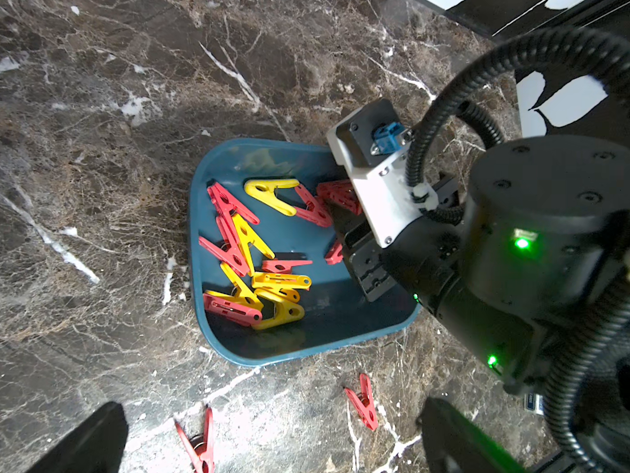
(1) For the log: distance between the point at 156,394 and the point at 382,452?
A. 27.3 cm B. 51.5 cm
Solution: A. 27.3 cm
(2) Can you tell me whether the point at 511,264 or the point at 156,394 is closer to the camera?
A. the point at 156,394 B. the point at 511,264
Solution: B. the point at 511,264
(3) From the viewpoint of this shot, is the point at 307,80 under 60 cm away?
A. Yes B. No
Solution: A. Yes
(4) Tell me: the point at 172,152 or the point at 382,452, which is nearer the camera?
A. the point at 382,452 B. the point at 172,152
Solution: B. the point at 172,152
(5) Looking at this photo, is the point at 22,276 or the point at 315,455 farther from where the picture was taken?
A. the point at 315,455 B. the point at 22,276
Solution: A. the point at 315,455
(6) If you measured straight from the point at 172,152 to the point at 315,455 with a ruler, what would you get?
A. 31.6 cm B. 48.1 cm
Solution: A. 31.6 cm
